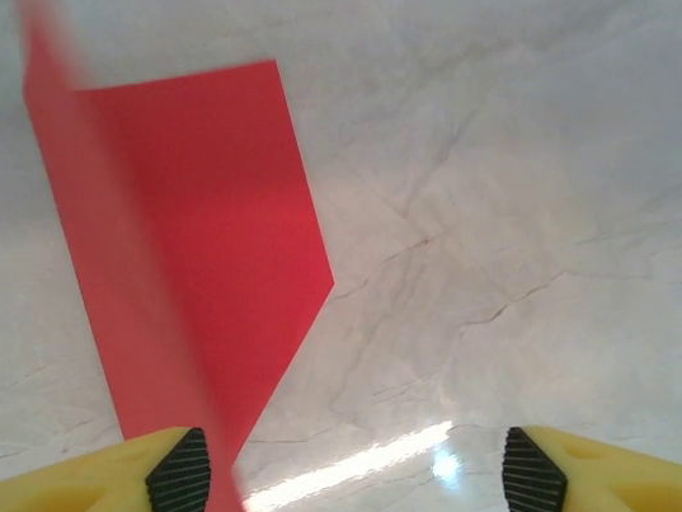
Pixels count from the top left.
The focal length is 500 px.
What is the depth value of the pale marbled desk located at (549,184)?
The range from the camera to the pale marbled desk located at (549,184) is 10.2 inches.
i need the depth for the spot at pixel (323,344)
The distance from the camera to the spot at pixel (323,344) is 8.7 inches.
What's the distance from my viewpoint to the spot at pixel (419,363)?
From where the picture was taken, the spot at pixel (419,363) is about 9.3 inches away.
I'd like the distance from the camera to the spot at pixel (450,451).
Along the camera's viewing axis, the spot at pixel (450,451) is 9.5 inches out.
